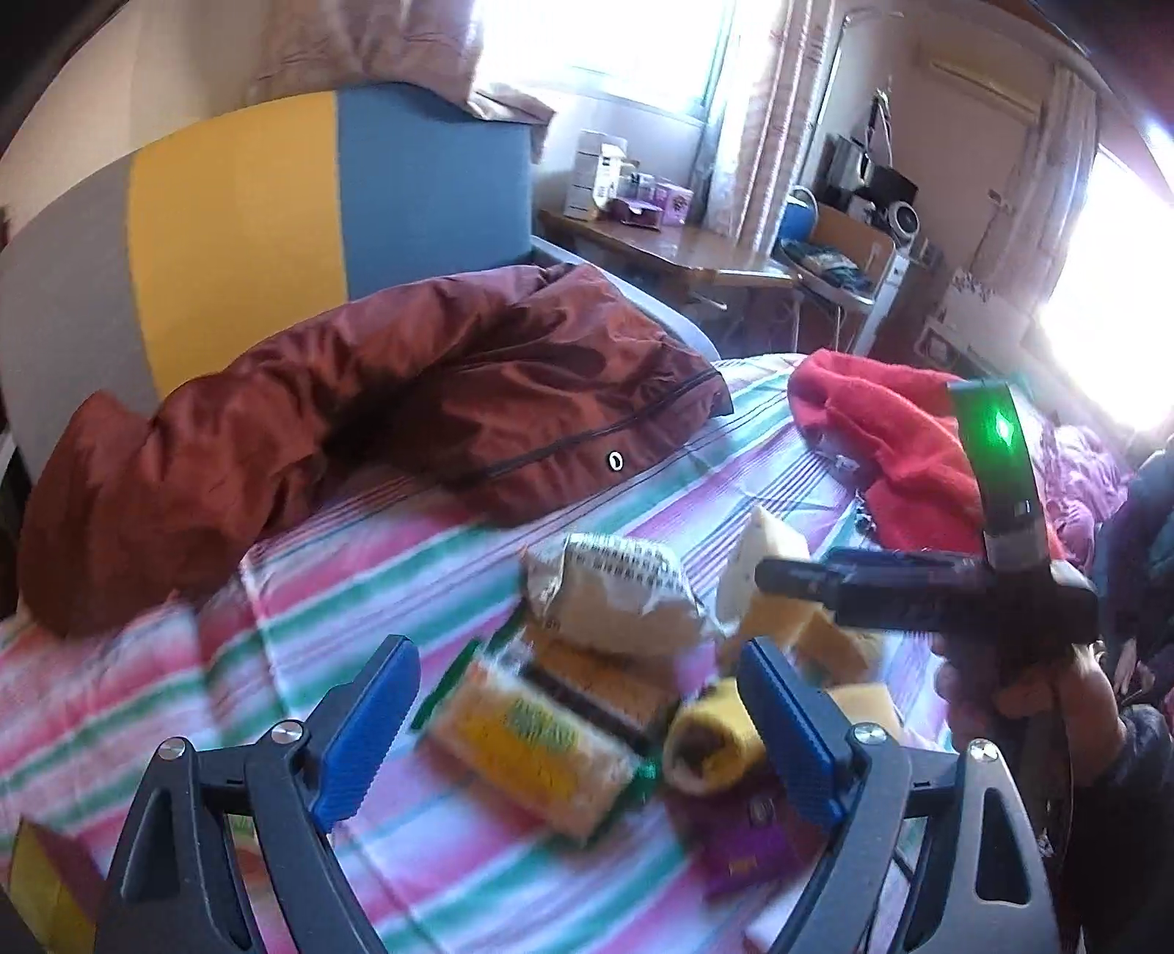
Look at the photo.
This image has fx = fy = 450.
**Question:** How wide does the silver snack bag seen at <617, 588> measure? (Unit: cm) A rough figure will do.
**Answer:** Approx. 6 cm

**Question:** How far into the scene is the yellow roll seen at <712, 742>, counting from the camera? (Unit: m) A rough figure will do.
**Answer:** Approx. 0.18 m

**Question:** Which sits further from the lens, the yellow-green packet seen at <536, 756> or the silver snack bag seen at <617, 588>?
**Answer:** The silver snack bag

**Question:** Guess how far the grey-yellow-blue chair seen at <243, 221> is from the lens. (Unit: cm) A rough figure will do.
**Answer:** Approx. 45 cm

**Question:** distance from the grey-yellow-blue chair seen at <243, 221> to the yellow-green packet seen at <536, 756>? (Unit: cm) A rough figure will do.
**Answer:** Approx. 80 cm

